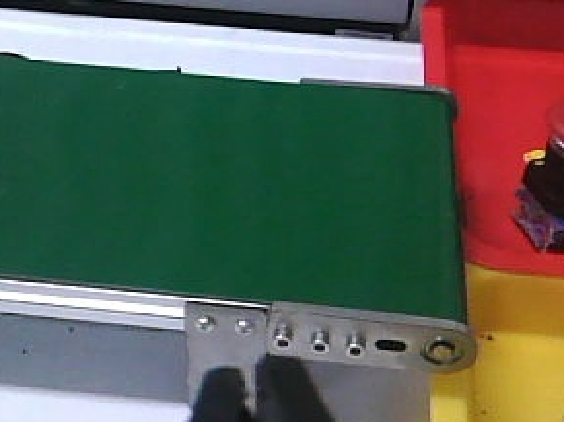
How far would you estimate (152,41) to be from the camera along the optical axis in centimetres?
62.9

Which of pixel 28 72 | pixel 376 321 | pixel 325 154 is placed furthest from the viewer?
pixel 28 72

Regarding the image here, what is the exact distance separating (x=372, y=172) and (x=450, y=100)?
71 mm

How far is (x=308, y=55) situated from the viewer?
624 millimetres

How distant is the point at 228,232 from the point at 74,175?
0.077 m

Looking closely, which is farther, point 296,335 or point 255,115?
point 255,115

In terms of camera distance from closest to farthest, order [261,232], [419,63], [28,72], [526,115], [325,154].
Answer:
[261,232], [325,154], [28,72], [526,115], [419,63]

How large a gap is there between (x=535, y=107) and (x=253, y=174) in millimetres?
233

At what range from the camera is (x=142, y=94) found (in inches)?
18.46

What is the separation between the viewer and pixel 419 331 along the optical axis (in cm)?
37.2

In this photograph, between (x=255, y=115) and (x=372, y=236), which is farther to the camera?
(x=255, y=115)

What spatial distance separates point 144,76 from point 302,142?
3.63 inches

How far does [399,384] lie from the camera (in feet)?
1.429

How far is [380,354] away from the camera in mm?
380

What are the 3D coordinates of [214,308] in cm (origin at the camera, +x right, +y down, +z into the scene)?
(-2.6, 3.8, 37.6)

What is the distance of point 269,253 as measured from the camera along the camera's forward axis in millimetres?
394

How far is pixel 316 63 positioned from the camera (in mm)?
617

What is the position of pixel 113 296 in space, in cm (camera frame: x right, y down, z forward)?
(-6.7, 3.4, 37.9)

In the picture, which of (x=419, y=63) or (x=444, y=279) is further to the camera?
(x=419, y=63)

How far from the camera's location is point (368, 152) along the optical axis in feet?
1.456

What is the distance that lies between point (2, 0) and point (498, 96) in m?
0.342

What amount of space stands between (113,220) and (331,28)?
0.296m

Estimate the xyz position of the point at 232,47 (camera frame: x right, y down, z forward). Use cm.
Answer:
(-3.3, -10.8, 62.7)
